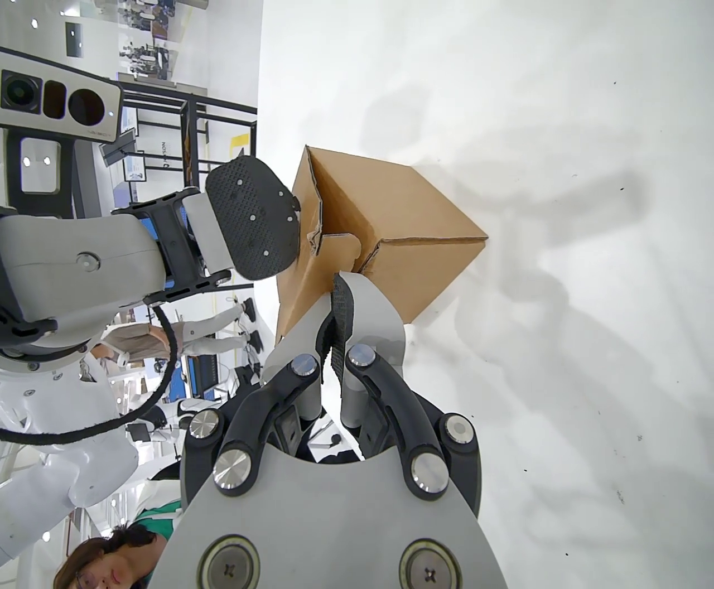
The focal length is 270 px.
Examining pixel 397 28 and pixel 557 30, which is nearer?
pixel 557 30

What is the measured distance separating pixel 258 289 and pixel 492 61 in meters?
0.456

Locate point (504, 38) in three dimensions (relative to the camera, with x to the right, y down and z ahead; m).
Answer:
(0.082, -0.125, 0.119)

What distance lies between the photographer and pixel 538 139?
11.5cm

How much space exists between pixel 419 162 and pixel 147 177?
12.865 feet

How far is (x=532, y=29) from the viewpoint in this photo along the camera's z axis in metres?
0.108

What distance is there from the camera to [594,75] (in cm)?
9.3

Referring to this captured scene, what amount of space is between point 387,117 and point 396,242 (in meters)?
0.133

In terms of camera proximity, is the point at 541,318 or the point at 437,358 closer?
the point at 541,318

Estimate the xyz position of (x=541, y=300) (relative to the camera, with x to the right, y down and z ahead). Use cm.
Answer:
(9.6, 0.4, 12.4)

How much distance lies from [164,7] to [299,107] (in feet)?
17.017

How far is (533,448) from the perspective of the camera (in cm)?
13.4

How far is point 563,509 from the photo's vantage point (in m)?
0.123

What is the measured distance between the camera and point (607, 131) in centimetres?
9.4

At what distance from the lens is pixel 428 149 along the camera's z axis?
16.7 centimetres

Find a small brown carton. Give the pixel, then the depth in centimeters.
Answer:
(401,224), 12.2 centimeters

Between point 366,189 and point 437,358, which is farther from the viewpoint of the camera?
point 437,358

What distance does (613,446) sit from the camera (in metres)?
0.104
